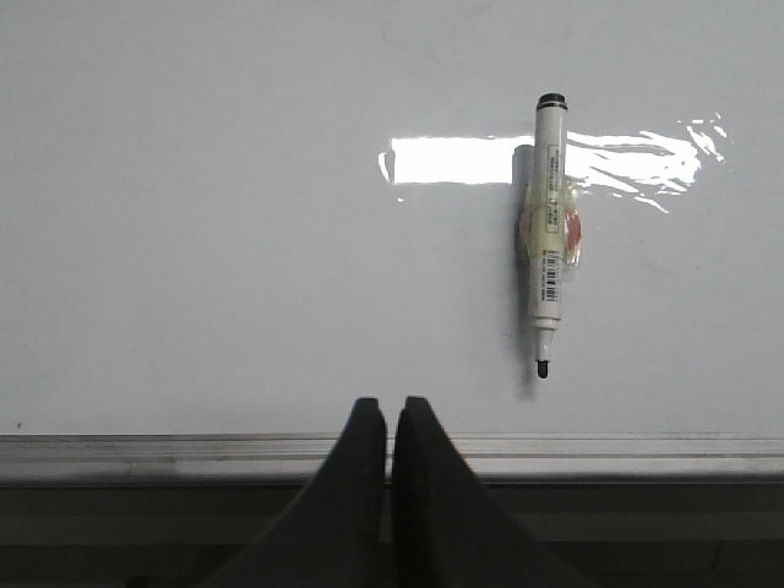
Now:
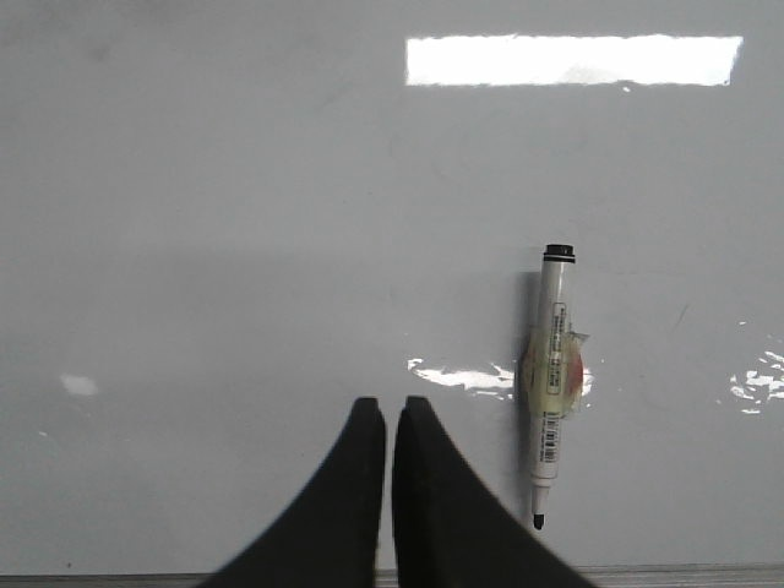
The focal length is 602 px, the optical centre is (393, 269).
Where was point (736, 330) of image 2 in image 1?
[732, 198]
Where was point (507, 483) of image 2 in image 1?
[508, 343]
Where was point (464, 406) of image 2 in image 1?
[461, 265]
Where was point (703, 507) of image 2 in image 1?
[719, 371]
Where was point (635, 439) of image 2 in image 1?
[639, 300]
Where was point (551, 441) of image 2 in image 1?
[553, 279]
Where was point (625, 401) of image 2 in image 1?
[626, 262]
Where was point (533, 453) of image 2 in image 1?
[534, 294]
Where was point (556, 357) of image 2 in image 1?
[554, 196]
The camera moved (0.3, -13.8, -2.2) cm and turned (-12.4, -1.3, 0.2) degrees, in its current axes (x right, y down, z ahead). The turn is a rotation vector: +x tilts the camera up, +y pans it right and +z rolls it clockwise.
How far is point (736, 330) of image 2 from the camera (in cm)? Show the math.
Same point in image 1: (732, 198)
Lens distortion: small
With the camera's turn undone = (732, 198) rotated by (12.4, 1.3, -0.2) degrees = (768, 57)
Shift in y = 57 - 330 = -273 px
Pixels from centre = 57 - 269 = -212 px
Depth = (focal length * move down - pixels from centre * move ahead) / shift = (602 * (-13.8) - (-212) * (-2.2)) / (-273) = (-8307.6 - 466.4) / (-273) = -8774 / (-273) = 32.1 cm
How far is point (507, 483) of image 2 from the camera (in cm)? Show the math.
Same point in image 1: (508, 343)
Lens distortion: small
With the camera's turn undone = (508, 343) rotated by (12.4, 1.3, -0.2) degrees = (522, 212)
Shift in y = 212 - 483 = -271 px
Pixels from centre = 212 - 269 = -57 px
Depth = (focal length * move down - pixels from centre * move ahead) / shift = (602 * (-13.8) - (-57) * (-2.2)) / (-271) = (-8307.6 - 125.4) / (-271) = -8433 / (-271) = 31.1 cm
